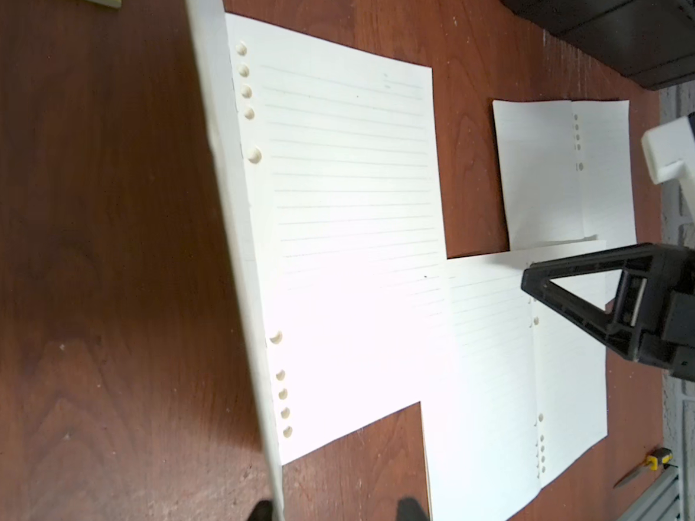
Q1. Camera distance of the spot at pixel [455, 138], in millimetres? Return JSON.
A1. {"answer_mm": 301}

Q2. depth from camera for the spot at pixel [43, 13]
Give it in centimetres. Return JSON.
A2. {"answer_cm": 15.5}

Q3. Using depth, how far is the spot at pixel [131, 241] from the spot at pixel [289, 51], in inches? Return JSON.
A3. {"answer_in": 4.9}

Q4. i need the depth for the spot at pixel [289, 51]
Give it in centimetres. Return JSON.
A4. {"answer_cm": 21.8}

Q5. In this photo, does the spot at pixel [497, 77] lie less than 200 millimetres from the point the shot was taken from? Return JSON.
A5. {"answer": false}

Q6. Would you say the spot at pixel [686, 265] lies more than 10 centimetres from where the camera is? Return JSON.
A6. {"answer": true}

